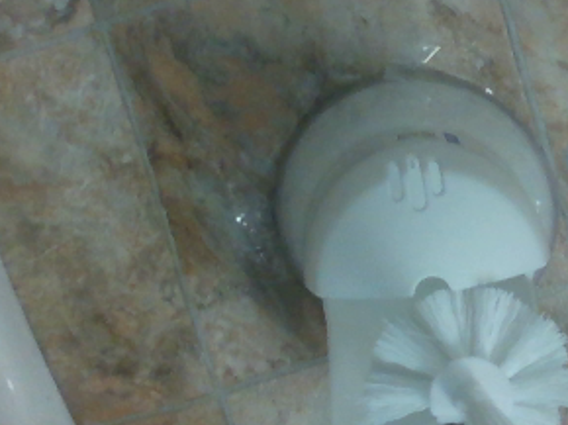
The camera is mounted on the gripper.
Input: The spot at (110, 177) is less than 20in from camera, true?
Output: no
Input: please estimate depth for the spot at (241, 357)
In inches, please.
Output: about 24.5in
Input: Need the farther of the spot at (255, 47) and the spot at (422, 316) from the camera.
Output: the spot at (255, 47)
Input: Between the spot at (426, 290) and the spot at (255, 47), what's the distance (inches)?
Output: about 8.5in
